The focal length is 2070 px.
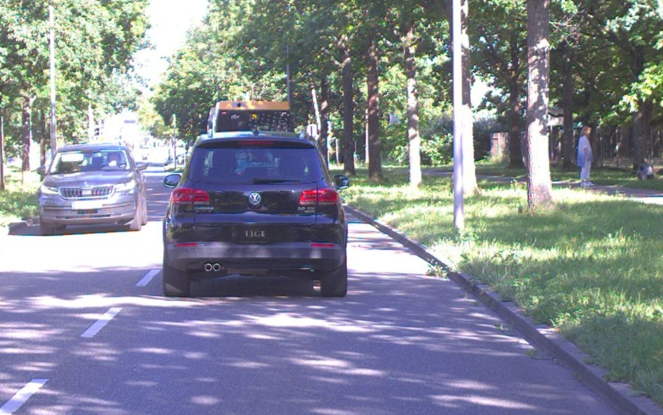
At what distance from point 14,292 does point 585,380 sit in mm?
9873

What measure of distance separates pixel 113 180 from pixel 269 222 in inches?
741

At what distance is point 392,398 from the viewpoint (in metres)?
12.7

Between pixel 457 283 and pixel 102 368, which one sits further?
pixel 457 283

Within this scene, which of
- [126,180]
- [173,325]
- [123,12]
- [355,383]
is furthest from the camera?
[123,12]

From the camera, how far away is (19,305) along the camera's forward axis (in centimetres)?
2006

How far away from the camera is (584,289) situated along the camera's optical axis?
18.8 meters

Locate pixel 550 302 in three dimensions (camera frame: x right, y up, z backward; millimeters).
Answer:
(1802, -773, -17050)

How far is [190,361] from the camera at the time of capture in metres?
14.8

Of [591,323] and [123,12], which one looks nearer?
[591,323]

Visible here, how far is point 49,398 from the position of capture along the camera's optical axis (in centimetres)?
1253

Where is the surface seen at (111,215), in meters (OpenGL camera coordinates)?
(-4.05, -0.14, -38.12)

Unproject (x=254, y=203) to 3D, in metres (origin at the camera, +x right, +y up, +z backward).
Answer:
(-0.73, 0.04, -19.53)

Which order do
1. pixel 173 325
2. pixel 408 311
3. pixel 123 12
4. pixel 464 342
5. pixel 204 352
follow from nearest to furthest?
pixel 204 352 → pixel 464 342 → pixel 173 325 → pixel 408 311 → pixel 123 12

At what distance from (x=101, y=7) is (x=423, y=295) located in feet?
144

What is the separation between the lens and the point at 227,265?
19.5 m

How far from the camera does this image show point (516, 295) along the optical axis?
19.7 m

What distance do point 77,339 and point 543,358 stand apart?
147 inches

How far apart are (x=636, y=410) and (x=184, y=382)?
3117 millimetres

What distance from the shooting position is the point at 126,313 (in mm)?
18798

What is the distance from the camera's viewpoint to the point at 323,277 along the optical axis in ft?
66.0

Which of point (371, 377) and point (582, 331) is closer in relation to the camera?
point (371, 377)

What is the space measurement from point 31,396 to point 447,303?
8.10 m
